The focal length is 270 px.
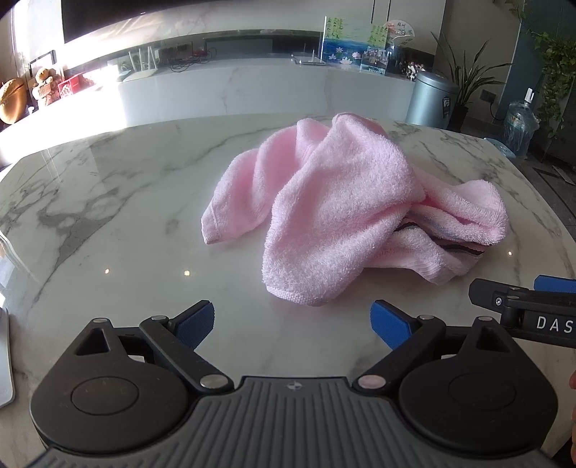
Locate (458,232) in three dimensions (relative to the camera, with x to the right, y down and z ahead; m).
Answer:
(0.144, -0.007, 0.202)

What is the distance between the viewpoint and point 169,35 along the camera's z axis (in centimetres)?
109.4

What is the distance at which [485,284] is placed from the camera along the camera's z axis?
5.65 inches

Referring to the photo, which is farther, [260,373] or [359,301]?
[359,301]

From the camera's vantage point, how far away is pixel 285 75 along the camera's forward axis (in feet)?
3.917

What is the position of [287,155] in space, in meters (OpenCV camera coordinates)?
(-0.006, -0.082, 0.255)

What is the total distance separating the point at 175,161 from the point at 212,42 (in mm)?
1436

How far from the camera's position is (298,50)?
4.383ft

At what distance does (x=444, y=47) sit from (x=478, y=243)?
1.796m

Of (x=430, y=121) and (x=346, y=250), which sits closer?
(x=346, y=250)

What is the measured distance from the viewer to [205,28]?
3.661 feet

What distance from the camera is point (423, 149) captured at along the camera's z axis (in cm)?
39.2

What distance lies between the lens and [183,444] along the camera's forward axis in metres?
0.037

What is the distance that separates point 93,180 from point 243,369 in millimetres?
329

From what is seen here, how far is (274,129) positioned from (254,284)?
278 mm

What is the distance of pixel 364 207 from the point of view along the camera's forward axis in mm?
195

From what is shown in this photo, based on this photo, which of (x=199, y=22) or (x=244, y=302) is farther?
(x=199, y=22)

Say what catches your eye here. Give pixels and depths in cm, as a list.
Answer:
- white grey-veined marble table (108,223): 24.2 cm
- crumpled pink terry-cloth towel (335,205): 20.1 cm
